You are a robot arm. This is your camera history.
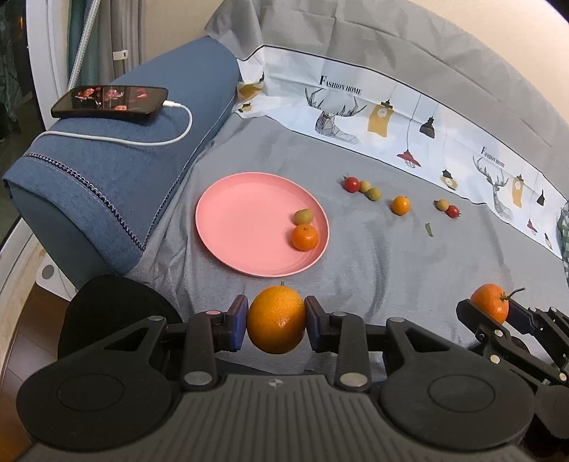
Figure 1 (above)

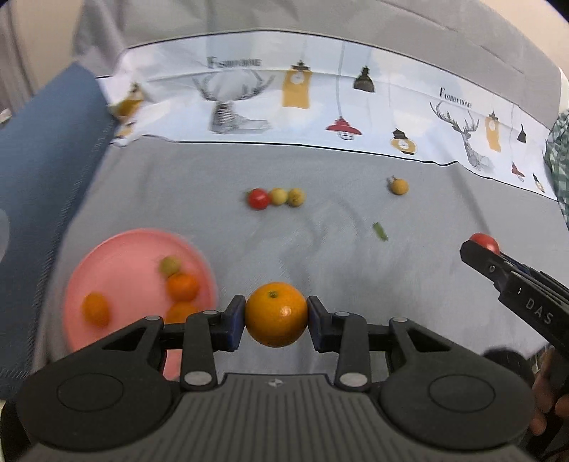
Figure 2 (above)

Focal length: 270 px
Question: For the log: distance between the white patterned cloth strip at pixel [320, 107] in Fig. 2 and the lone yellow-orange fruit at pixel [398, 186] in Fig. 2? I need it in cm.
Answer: It's about 25.5 cm.

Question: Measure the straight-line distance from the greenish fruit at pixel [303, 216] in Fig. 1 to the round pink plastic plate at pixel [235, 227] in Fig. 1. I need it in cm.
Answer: About 10.5 cm, straight-line.

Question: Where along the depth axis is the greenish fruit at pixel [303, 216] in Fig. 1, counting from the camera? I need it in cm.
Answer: 40.4 cm, roughly.

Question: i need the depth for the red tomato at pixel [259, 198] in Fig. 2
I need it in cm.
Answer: Somewhere near 37.4 cm.

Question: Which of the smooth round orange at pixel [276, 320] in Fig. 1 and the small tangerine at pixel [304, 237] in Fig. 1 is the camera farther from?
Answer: Probably the small tangerine.

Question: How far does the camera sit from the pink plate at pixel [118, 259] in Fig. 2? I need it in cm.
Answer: Estimated at 29.9 cm.

